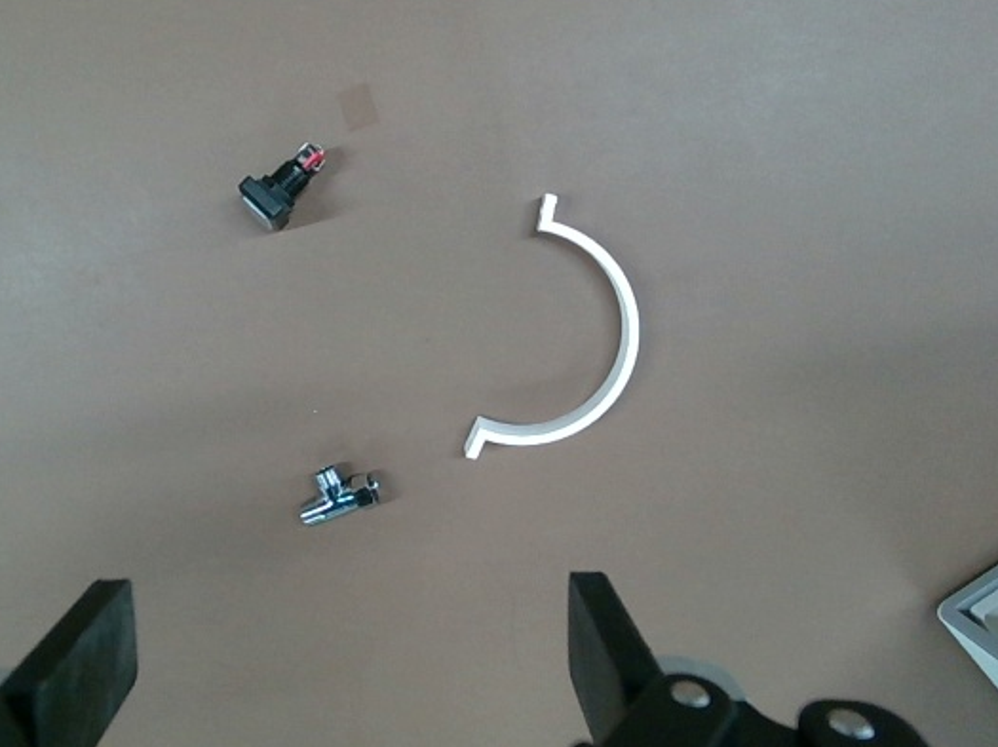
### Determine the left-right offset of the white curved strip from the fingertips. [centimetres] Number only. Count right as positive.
+7.0

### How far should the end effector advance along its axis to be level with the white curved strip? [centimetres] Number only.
35.9

